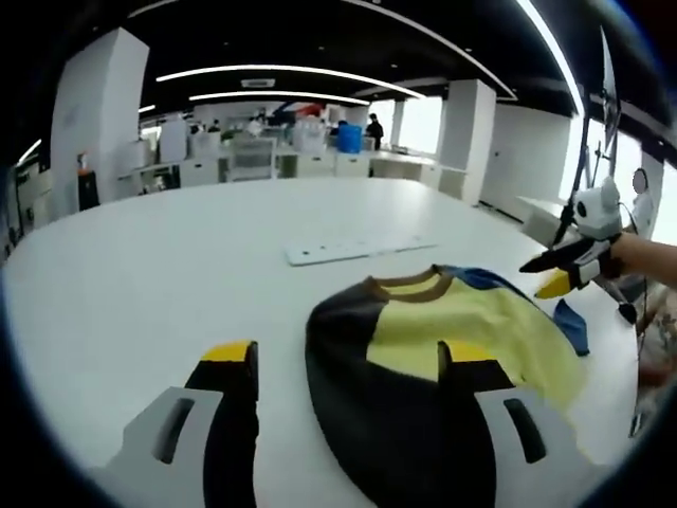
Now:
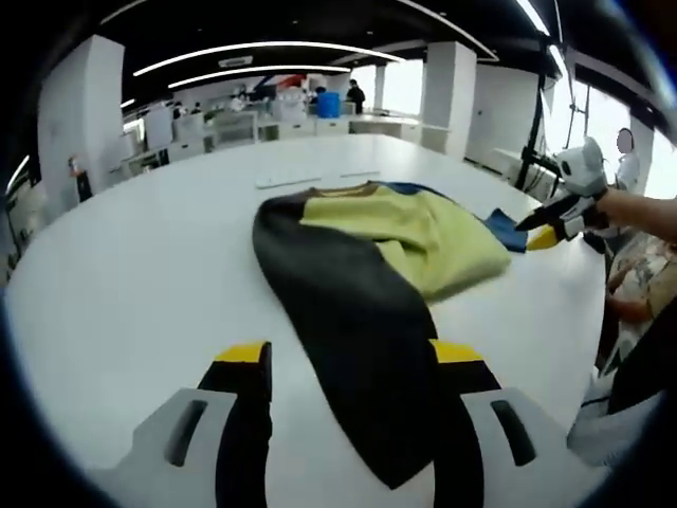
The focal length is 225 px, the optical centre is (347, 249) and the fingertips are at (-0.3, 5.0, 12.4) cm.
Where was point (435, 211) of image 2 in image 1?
[521, 323]
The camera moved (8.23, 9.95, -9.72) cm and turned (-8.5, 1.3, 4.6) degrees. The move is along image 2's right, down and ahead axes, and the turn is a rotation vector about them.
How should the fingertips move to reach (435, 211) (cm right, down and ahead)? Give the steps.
Same point in image 1: (521, 323)
Lens distortion: too large to triangulate
Depth ≈ 32.0 cm
Right of the camera ≈ 13.3 cm
Down from the camera ≈ -5.8 cm
Offset = (right, down, depth) - fingertips = (13.3, -5.8, 32.0) - (-0.3, 5.0, 12.4) = (13.6, -10.8, 19.6) cm
If I closed now, would that point be between the fingertips? no
